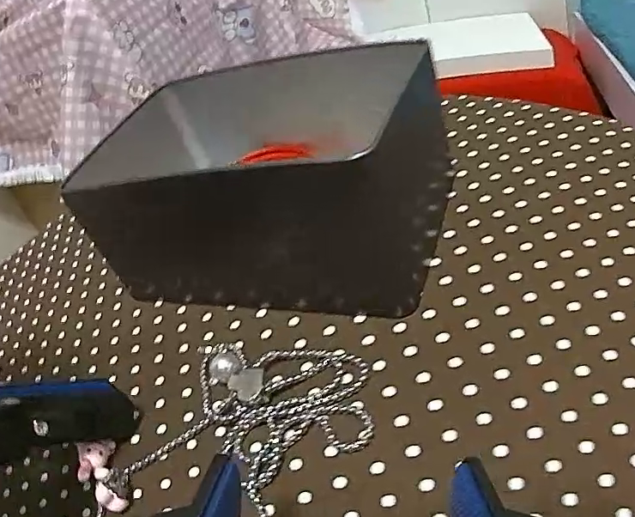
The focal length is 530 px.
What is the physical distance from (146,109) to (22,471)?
18.1 centimetres

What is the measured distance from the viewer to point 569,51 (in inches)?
45.11

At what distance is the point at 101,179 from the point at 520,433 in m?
0.20

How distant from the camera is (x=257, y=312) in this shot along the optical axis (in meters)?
0.21

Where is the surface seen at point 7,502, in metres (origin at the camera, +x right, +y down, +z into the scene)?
(-0.133, 0.097, 0.178)

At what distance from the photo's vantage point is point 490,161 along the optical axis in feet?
0.80

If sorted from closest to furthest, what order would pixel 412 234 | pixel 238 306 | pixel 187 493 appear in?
1. pixel 187 493
2. pixel 412 234
3. pixel 238 306

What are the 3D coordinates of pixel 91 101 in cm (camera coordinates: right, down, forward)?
(-33.5, -24.2, 71.9)

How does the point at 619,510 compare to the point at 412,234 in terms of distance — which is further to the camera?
the point at 412,234

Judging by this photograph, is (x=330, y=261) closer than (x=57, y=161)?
Yes

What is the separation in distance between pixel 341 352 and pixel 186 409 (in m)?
0.06

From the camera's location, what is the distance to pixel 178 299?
0.23 metres

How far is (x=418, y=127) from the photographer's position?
185 mm

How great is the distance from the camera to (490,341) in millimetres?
169

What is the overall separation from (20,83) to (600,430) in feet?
3.12

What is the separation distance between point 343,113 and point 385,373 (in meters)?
0.13

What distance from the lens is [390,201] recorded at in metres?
0.16

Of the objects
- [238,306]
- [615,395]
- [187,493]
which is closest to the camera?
[615,395]

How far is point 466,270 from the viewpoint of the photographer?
0.643 ft

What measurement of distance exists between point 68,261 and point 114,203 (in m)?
0.13

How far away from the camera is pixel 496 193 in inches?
8.84

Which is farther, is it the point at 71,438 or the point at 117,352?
the point at 117,352

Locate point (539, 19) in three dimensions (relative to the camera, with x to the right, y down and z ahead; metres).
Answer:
(0.586, -0.673, 1.256)
